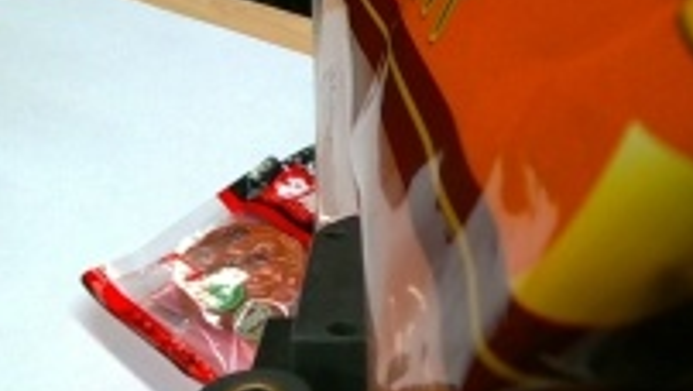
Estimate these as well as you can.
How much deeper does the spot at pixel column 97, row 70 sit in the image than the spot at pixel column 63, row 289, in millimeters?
~183mm
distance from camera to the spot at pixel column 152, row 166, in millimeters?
~460mm
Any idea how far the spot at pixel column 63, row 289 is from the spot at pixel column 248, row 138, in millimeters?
~146mm
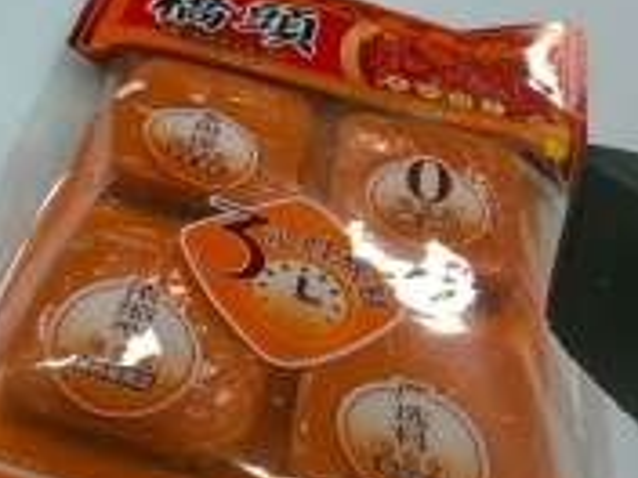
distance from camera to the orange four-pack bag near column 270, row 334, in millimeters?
~192mm
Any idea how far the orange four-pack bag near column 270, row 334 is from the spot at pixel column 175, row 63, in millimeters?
~111mm
